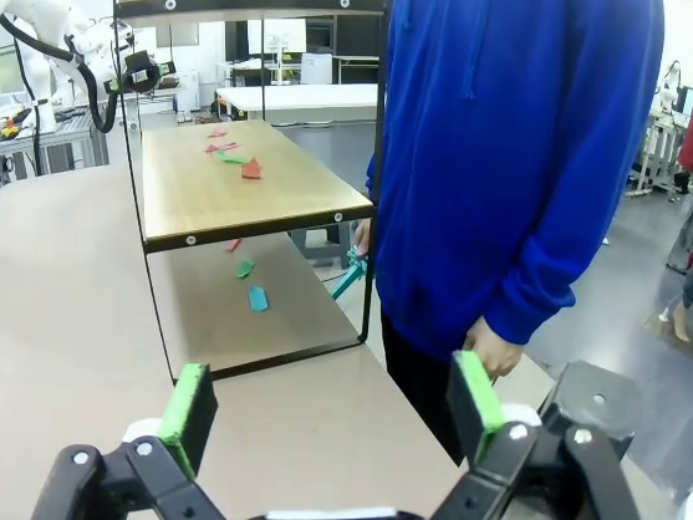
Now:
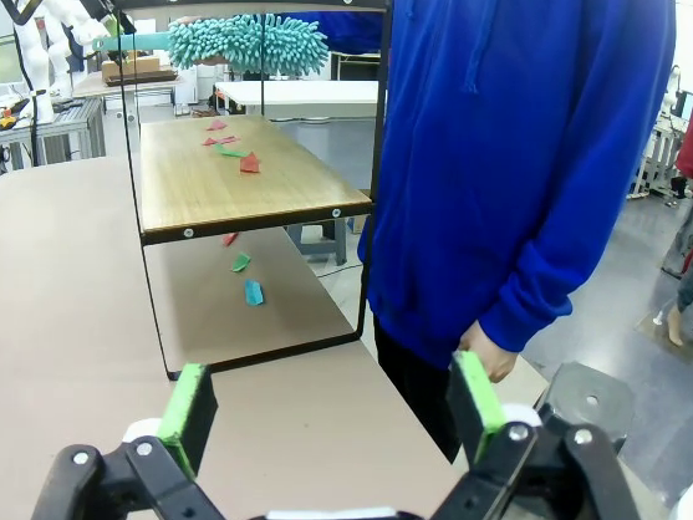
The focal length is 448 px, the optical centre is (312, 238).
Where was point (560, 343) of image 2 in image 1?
[566, 342]
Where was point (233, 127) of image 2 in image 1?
[235, 133]
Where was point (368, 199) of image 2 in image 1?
[370, 202]
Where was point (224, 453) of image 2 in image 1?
[231, 459]
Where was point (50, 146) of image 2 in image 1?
[53, 155]
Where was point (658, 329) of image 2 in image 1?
[665, 325]
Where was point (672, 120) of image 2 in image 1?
[674, 115]
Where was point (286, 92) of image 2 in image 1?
[288, 97]
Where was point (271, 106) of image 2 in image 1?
[273, 111]
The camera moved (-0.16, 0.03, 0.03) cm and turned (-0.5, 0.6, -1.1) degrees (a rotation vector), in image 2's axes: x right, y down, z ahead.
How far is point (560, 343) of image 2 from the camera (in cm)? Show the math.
Match in image 1: (566, 342)
Lens distortion: too large to triangulate
Depth ≈ 173.7 cm
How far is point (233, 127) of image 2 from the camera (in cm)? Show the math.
Match in image 1: (235, 133)
Lens distortion: small
With the camera's turn undone = (235, 133) rotated by (0.5, -0.6, 1.1) degrees = (232, 127)
Shift in x = 232 − 233 = -1 px, too small to triangulate
Depth ≈ 64.3 cm
